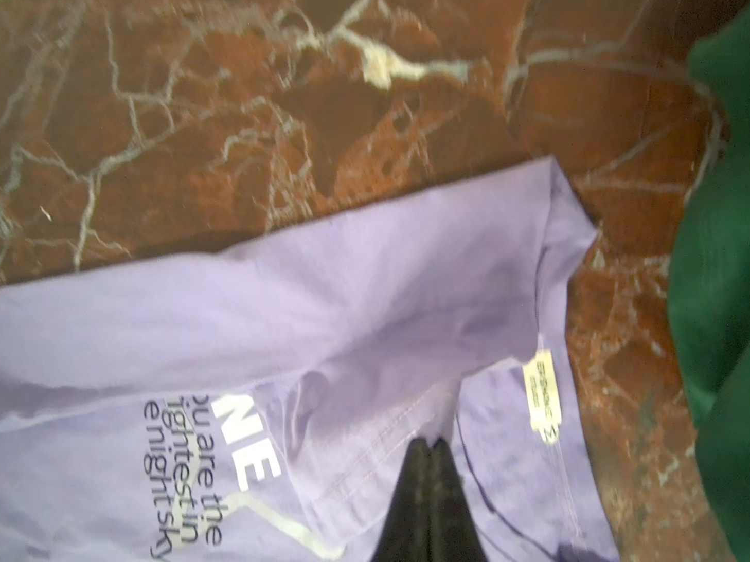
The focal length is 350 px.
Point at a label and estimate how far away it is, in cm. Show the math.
Pixel: (537, 370)
Edges: (536, 352), (549, 444)
Size in pixels = sqrt((549 - 536)^2 + (444 - 352)^2) = 93 px
Real size ≈ 4.9 cm
Distance from the camera = focal length * real size / size in pixels = 350 * 4.9 / 93 = 18.4 cm
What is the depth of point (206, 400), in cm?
24.2
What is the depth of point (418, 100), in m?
0.20
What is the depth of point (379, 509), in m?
0.21
